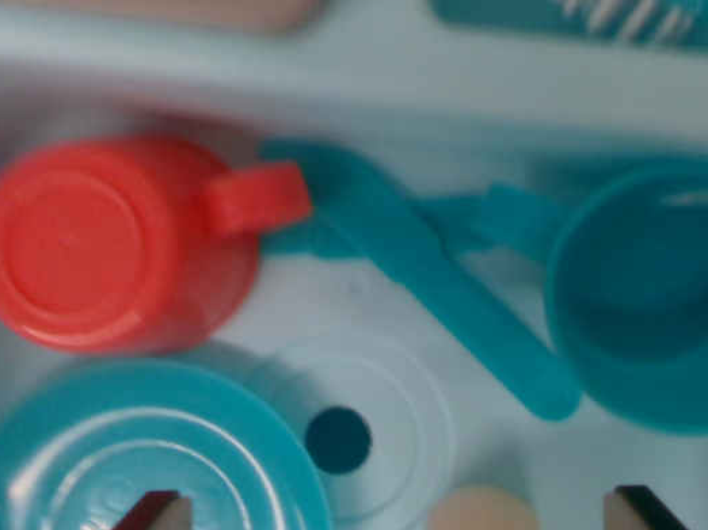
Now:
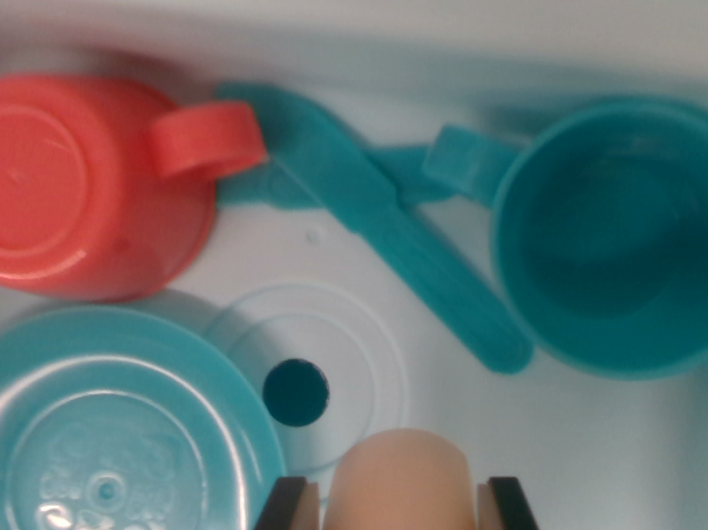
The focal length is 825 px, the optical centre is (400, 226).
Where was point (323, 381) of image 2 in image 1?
[366, 428]
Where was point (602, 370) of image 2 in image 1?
[660, 434]
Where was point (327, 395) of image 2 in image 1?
[370, 442]
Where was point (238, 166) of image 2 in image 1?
[285, 222]
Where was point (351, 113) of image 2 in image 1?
[394, 163]
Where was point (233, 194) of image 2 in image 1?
[277, 245]
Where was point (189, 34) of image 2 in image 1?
[243, 99]
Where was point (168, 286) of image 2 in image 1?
[210, 337]
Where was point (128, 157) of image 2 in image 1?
[181, 222]
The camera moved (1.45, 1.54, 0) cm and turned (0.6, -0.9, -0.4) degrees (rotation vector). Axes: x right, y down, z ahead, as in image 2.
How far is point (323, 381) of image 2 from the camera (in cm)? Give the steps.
Match in image 1: (366, 428)
Lens distortion: small
Without the rotation = (366, 428) rotated by (-0.6, 0.9, 0.4) degrees = (377, 437)
Parallax in y = 437 − 381 = 56 px
Pixels from centre = 437 − 226 = 211 px
Depth = (focal length × move down − pixels from centre × move ahead) / parallax = (825 × 1.54 − 211 × 0) / 56 = (1270.5 − 0) / 56 = 1270.5 / 56 = 22.7 cm
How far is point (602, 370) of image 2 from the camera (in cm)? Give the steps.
Match in image 1: (660, 434)
Lens distortion: small
Without the rotation = (660, 434) rotated by (-0.6, 0.9, 0.4) degrees = (674, 446)
Parallax in y = 446 − 370 = 76 px
Pixels from centre = 446 − 226 = 220 px
Depth = (focal length × move down − pixels from centre × move ahead) / parallax = (825 × 1.54 − 220 × 0) / 76 = (1270.5 − 0) / 76 = 1270.5 / 76 = 16.7 cm
